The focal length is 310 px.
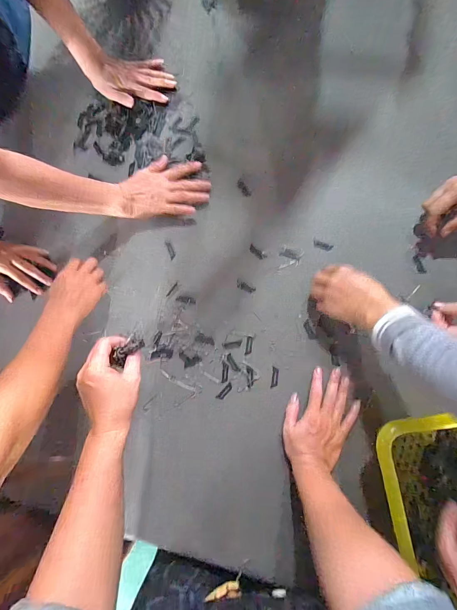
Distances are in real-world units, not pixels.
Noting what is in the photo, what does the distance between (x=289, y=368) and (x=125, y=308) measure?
1.007ft

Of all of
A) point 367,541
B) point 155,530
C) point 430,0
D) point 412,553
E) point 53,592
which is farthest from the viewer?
point 430,0

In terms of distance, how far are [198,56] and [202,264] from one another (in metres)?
0.433

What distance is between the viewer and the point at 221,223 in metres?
0.556

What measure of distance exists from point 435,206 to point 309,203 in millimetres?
191

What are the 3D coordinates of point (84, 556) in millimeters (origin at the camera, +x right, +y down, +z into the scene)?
(-140, 244, 299)

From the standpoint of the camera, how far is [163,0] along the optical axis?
2.111 feet

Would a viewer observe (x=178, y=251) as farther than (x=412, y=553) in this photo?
Yes

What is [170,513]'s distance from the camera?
19.64 inches

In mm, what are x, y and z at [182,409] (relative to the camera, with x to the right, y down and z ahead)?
(-79, 178, 526)

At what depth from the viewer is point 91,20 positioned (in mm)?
655

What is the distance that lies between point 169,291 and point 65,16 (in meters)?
0.535

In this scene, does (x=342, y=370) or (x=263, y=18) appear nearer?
(x=342, y=370)

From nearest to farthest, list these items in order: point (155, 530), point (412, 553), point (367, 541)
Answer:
1. point (367, 541)
2. point (412, 553)
3. point (155, 530)

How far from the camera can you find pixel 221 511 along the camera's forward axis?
48.5 centimetres

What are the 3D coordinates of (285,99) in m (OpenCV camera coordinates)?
(0.107, -0.383, 0.575)

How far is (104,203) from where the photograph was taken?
51.8 centimetres

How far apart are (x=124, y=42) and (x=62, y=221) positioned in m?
0.400

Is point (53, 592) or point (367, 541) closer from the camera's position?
point (53, 592)

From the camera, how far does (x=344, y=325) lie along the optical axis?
518 millimetres

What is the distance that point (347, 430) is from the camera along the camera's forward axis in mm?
483

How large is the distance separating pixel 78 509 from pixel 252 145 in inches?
23.50

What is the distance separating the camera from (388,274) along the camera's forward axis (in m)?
0.527
